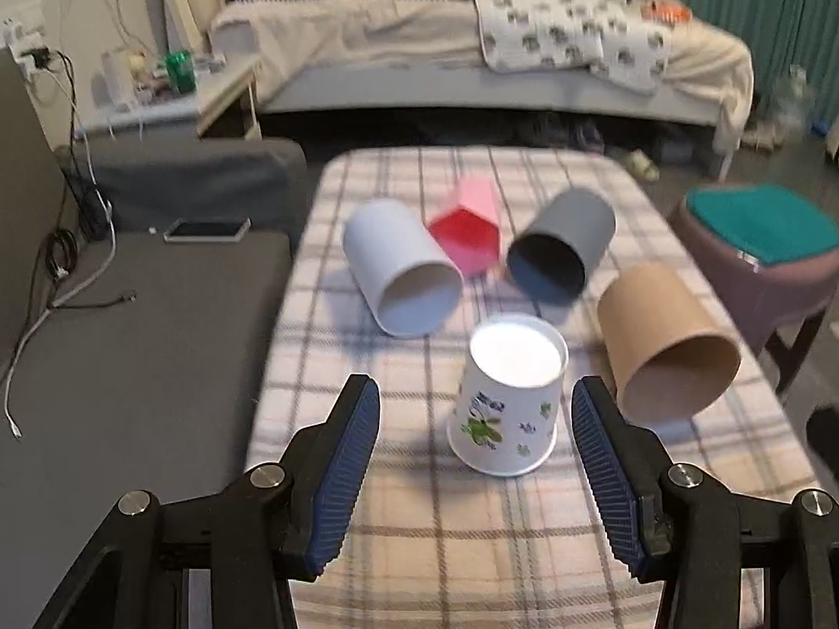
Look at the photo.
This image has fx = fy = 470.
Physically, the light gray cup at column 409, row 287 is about 116 mm in length.
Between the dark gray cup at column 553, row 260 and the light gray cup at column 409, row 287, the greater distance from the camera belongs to the dark gray cup.
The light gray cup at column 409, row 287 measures 67 mm across.
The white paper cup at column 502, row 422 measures 56 mm across.
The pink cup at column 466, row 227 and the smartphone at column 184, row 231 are 653 mm apart.
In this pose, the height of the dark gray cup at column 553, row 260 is 68 mm.
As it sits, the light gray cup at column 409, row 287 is 68 mm tall.
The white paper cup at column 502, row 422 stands 81 mm high.
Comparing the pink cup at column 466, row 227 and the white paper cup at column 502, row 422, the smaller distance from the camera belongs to the white paper cup.
